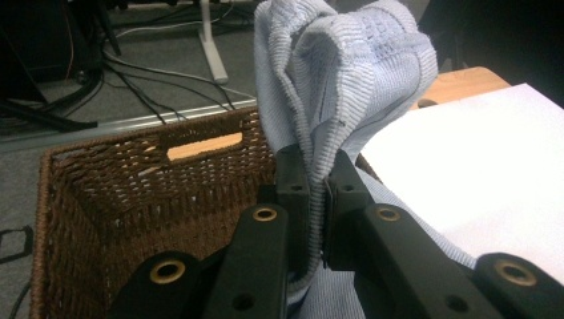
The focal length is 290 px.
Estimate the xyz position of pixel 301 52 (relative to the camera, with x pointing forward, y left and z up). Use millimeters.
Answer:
(98, -6, 37)

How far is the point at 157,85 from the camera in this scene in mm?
1413

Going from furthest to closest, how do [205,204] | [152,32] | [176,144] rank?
[152,32]
[205,204]
[176,144]

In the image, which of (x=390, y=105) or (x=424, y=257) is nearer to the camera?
(x=424, y=257)

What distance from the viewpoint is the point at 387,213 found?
0.246 ft

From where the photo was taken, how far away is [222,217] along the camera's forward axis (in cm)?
34.3

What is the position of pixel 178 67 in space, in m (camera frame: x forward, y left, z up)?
(1.516, 0.543, 0.491)

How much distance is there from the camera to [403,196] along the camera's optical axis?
1.300ft

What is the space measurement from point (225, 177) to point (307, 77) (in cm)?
27.4

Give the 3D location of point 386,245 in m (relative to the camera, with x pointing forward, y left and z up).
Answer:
(0.062, -0.022, -0.018)

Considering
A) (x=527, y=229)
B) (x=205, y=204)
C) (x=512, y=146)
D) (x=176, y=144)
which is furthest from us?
(x=512, y=146)

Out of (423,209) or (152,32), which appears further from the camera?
(152,32)

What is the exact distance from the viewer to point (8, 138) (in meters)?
1.139

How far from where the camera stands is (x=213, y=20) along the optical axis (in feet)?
5.785

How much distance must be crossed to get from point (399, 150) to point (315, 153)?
1.292 feet

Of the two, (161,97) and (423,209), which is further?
(161,97)

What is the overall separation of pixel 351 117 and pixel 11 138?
152.2 cm

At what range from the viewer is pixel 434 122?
0.501m

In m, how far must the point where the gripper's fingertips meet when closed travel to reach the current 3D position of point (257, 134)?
0.218

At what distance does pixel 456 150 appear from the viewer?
0.464 m

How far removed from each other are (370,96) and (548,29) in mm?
1216

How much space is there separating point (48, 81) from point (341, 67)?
1593 millimetres

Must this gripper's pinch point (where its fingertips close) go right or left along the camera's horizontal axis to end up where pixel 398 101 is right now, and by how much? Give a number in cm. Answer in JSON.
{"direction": "right", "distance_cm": 3.4}

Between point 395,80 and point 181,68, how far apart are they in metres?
1.591

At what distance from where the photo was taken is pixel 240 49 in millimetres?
1676

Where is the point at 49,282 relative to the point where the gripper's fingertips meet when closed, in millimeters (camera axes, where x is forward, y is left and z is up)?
(76, 161, -78)

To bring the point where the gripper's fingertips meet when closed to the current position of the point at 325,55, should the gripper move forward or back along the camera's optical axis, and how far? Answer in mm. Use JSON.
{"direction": "back", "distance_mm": 18}
